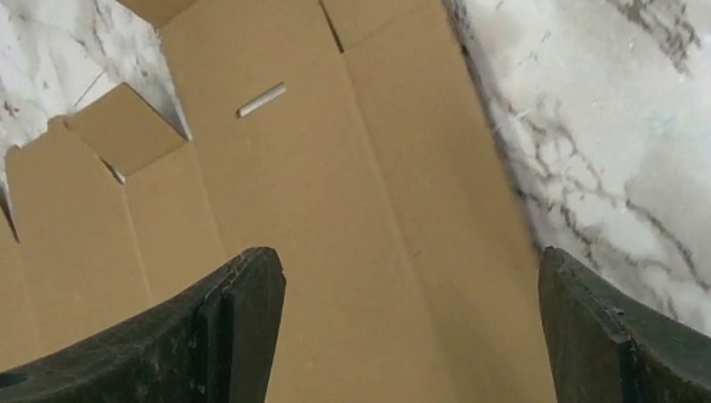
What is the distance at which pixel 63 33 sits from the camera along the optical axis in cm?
34.6

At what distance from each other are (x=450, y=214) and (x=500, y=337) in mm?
49

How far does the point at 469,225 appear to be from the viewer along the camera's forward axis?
229 mm

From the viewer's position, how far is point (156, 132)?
30.6 cm

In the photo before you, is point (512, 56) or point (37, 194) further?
point (37, 194)

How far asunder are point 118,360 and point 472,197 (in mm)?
162

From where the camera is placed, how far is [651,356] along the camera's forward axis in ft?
0.252

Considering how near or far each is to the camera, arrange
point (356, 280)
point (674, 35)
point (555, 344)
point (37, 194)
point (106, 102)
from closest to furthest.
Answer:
point (555, 344) < point (674, 35) < point (356, 280) < point (106, 102) < point (37, 194)

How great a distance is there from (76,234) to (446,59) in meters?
0.221

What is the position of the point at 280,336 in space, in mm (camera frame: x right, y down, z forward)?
(-32, 58, 276)

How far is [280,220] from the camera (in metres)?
0.274

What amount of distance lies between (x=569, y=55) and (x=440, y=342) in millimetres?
116

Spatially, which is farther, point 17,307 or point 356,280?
point 17,307

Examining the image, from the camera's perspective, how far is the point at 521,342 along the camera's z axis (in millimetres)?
219

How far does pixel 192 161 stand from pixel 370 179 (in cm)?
9.5

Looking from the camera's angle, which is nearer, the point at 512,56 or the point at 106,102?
the point at 512,56

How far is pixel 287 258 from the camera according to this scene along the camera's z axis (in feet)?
0.894

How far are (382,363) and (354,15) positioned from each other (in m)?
0.140

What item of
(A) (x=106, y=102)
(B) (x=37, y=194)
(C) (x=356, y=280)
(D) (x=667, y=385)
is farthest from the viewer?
(B) (x=37, y=194)

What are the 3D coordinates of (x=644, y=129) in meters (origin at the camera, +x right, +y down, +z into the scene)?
(0.095, -0.024, 0.195)

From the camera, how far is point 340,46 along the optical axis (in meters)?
0.256

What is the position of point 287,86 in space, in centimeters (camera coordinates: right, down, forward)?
(-2.8, -4.9, 26.9)

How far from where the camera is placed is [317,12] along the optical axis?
0.851 ft
